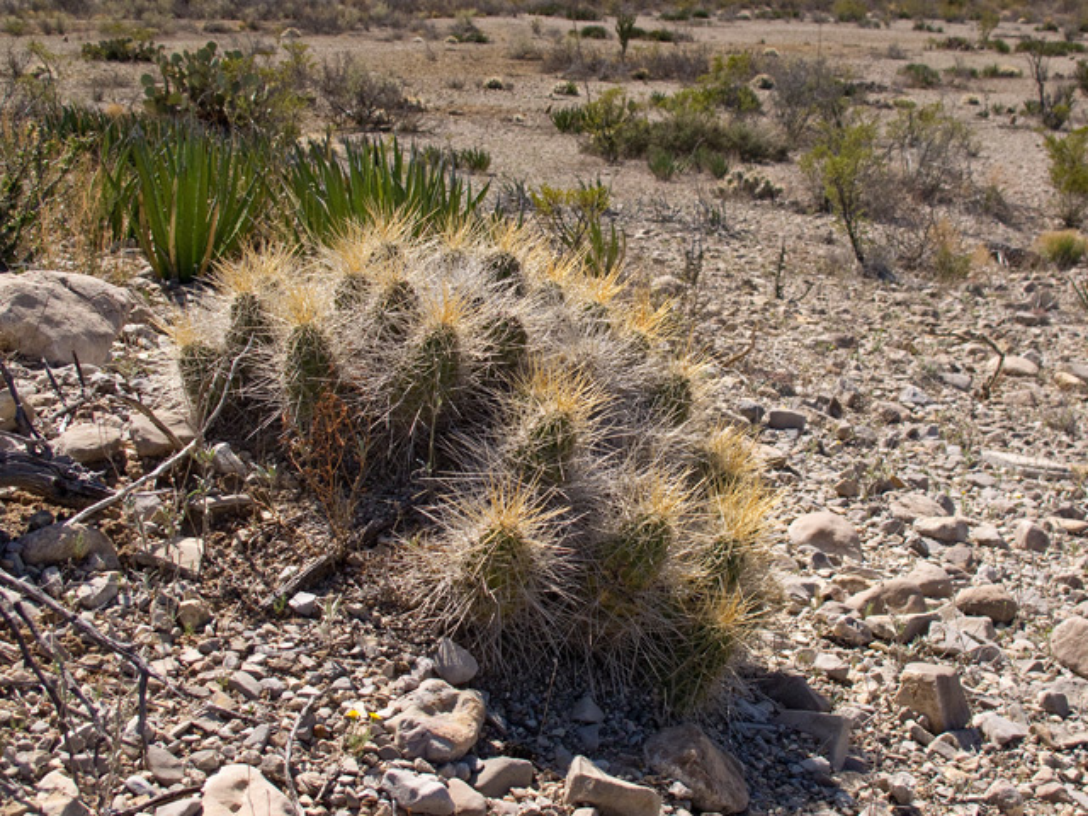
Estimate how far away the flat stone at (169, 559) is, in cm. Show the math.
Endpoints: (135, 553), (200, 571)
Actual size: about 20.6 cm
Size in the image = sqrt((200 - 135)^2 + (571 - 553)^2) = 67 px
Focal length: about 920 px
Depth = focal length * actual size / size in the image = 920 * 20.6 / 67 = 282.9 cm
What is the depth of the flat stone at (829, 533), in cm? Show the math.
Endpoints: (787, 530), (861, 549)
Actual size: about 35.6 cm
Size in the image = sqrt((861 - 787)^2 + (549 - 530)^2) = 76 px
Depth = focal length * actual size / size in the image = 920 * 35.6 / 76 = 430.9 cm
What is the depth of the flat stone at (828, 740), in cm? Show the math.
Endpoints: (781, 710), (844, 764)
Actual size: about 27.1 cm
Size in the image = sqrt((844 - 781)^2 + (764 - 710)^2) = 83 px
Depth = focal length * actual size / size in the image = 920 * 27.1 / 83 = 300.4 cm
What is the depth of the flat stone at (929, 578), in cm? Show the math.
Endpoints: (916, 564), (949, 597)
Actual size: about 20.0 cm
Size in the image = sqrt((949 - 916)^2 + (597 - 564)^2) = 47 px
Depth = focal length * actual size / size in the image = 920 * 20.0 / 47 = 391.5 cm
